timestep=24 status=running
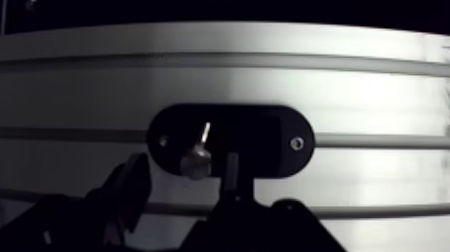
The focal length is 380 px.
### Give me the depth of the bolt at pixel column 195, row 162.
Roughly 18.7 centimetres.

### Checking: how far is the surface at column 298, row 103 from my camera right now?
23.1 centimetres.

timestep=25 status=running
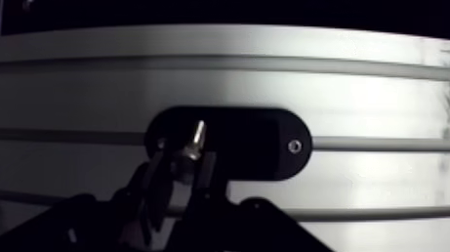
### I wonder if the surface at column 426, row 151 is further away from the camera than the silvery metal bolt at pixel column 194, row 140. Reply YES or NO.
YES

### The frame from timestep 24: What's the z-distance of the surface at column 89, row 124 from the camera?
Close to 24.5 centimetres.

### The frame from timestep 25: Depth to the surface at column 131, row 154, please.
Somewhere near 24.6 centimetres.

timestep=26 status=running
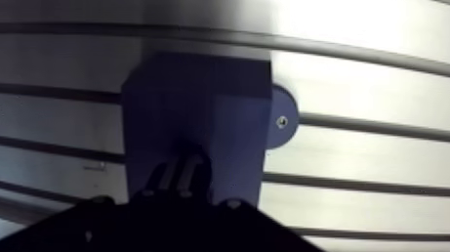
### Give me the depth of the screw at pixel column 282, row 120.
The camera is 24.3 centimetres from the screw at pixel column 282, row 120.

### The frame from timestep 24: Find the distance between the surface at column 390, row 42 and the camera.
About 21.9 centimetres.

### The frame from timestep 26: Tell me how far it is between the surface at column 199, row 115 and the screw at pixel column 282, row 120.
It's about 8.0 centimetres.

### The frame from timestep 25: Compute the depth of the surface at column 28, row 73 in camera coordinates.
About 24.3 centimetres from the camera.

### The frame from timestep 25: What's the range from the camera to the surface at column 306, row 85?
The camera is 22.9 centimetres from the surface at column 306, row 85.

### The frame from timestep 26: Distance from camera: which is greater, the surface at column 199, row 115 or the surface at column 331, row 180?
The surface at column 331, row 180 is deeper.

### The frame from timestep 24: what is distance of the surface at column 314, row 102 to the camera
23.0 centimetres, roughly.

